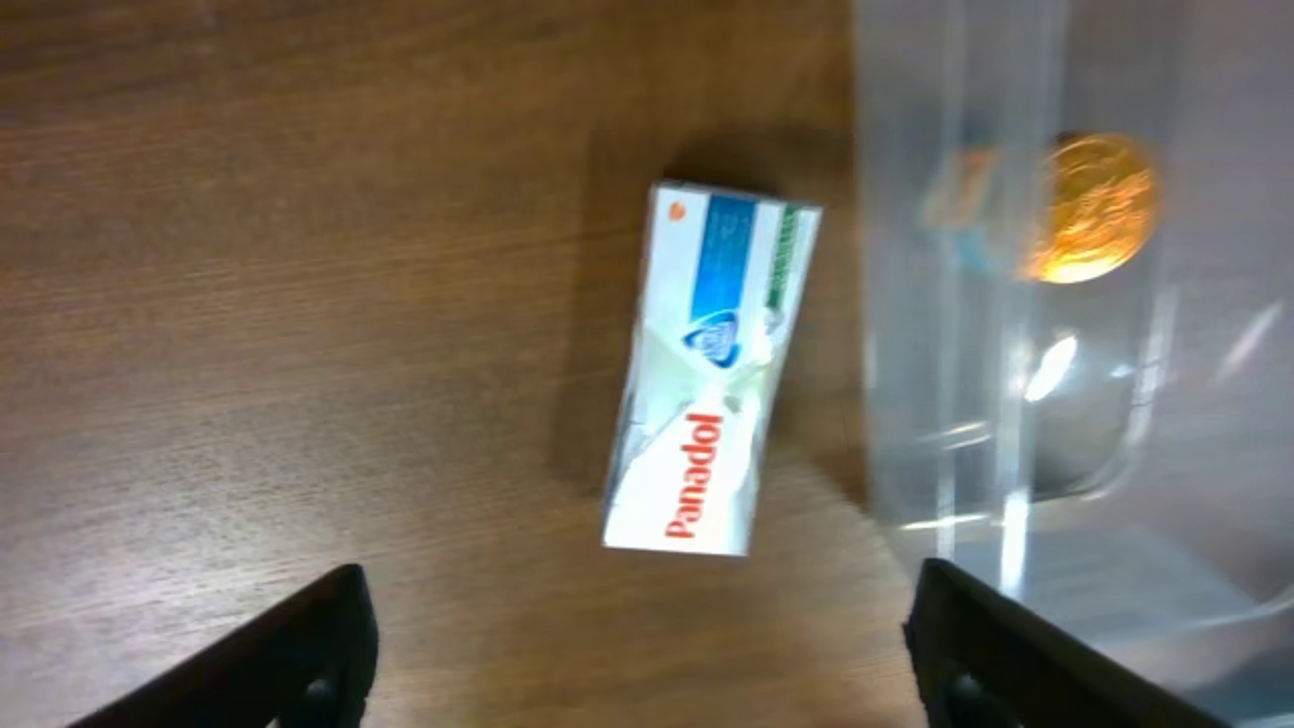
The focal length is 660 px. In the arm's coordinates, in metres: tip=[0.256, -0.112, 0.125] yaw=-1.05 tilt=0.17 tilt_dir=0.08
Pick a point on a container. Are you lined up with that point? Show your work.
Container: at (1080, 403)
Going straight down, the gripper lands at: (616, 341)
Error right in the picture: about 0.181 m
Error up in the picture: about -0.026 m
Picture right, in the arm's axes = (cos(yaw), sin(yaw)) = (cos(-1.05), sin(-1.05)) = (0.498, -0.867)
Picture up, in the arm's axes = (-sin(yaw), cos(yaw)) = (0.867, 0.498)
Move = error right * picture right + error up * picture up = 0.181 * (0.498, -0.867) + (-0.026) * (0.867, 0.498) = (0.068, -0.170) m
Target = tip + move = (0.256, -0.112) + (0.068, -0.170) = (0.324, -0.282) m
Length of the move = sqrt(0.068^2 + (-0.170)^2) = 0.183 m
Lined up (within 0.02 m)? 0.183 >= 0.02, so no
